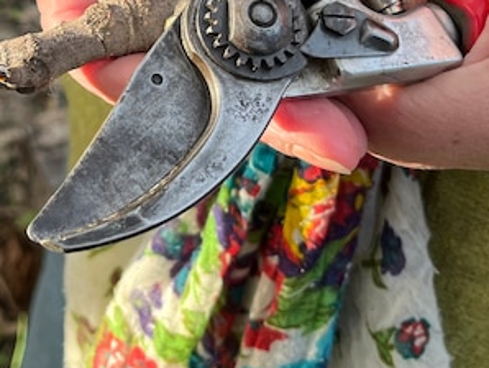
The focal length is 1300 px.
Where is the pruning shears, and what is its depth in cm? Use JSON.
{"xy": [338, 10], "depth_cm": 33.2}
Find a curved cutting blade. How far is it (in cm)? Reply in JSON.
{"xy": [156, 150], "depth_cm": 32.5}
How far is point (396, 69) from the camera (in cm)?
32.4
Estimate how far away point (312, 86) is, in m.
0.332
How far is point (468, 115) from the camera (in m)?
0.321
